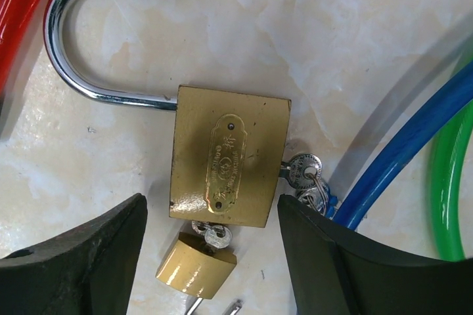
the brass padlock at (230,132) width, estimated: 50 mm
distance from camera to the brass padlock at (230,132): 126 mm
